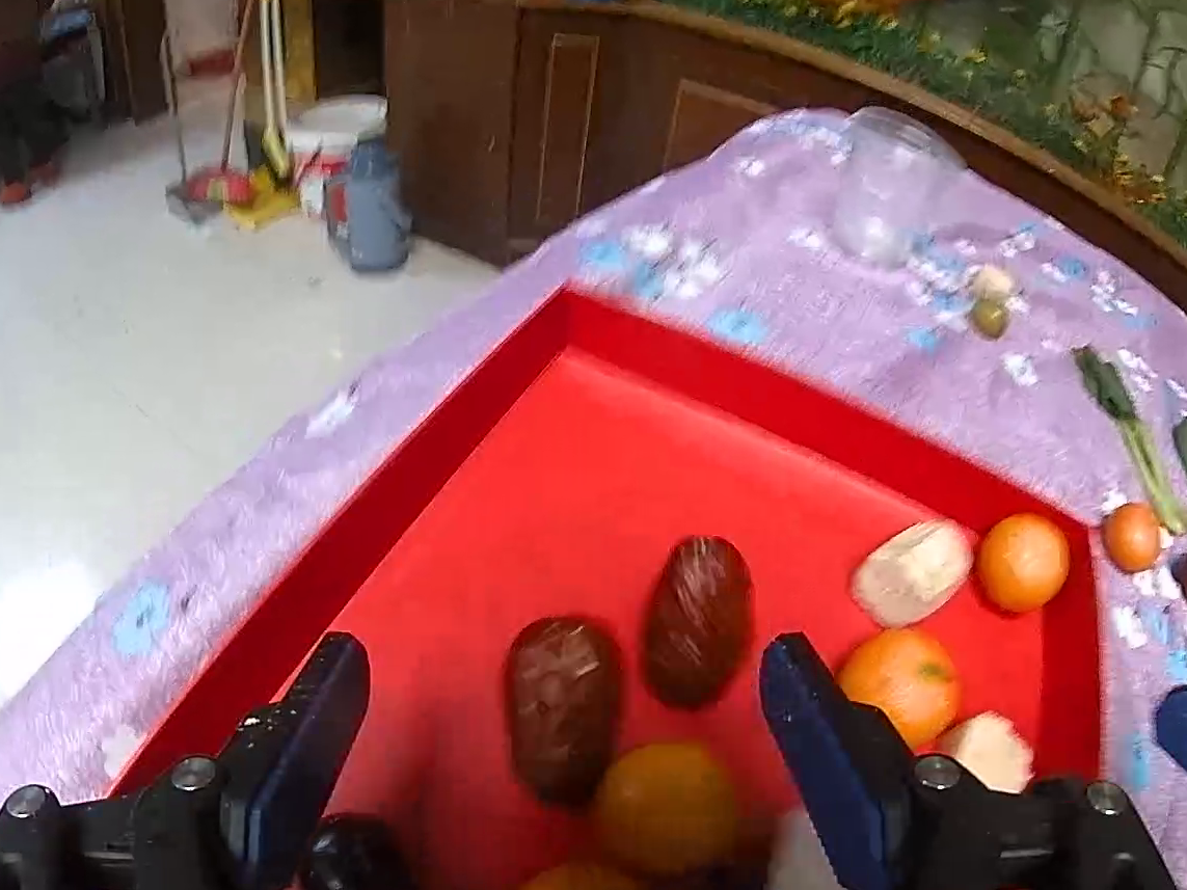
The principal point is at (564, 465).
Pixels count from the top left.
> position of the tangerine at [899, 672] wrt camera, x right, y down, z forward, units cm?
(9.0, 5.5, 15.0)
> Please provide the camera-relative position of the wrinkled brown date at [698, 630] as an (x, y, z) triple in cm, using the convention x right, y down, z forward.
(3.3, 4.1, 15.6)
